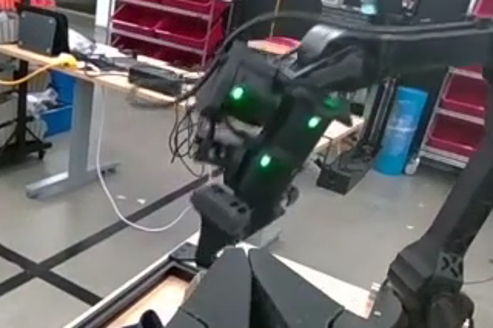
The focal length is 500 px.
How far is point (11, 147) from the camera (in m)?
3.159
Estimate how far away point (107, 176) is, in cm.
331.9
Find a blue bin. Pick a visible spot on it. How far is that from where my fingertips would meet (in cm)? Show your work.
Where the fingertips would meet: pixel (249, 275), depth ≈ 11.0 cm
Blue bin: pixel (412, 97), depth ≈ 401.8 cm
Ahead = object depth − fingertip depth = 401.8 − 11.0 = 390.8 cm
Right of the fingertips ≈ 168.0 cm
Down from the fingertips ≈ -74.8 cm
Total distance = √(ahead² + right² + down²) = √(390.8² + 168.0² + (-74.8)²) = 431.9 cm
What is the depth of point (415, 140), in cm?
423.7
